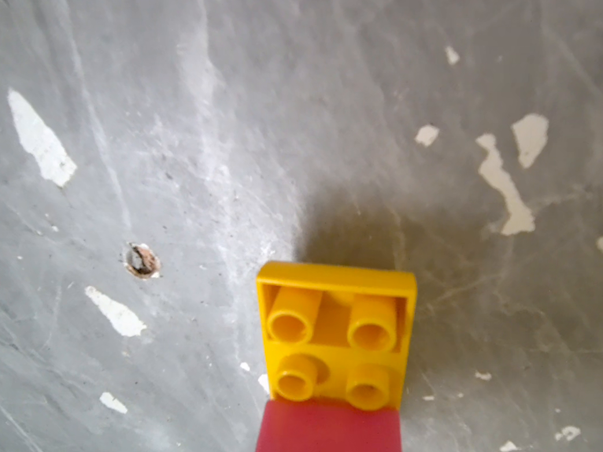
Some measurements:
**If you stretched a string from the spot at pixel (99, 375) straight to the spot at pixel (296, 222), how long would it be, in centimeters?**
8

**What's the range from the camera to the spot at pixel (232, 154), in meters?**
0.09

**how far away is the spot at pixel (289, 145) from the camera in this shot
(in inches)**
3

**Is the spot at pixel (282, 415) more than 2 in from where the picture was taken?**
Yes

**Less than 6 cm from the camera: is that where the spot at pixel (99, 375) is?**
No

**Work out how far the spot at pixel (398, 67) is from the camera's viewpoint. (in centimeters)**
8

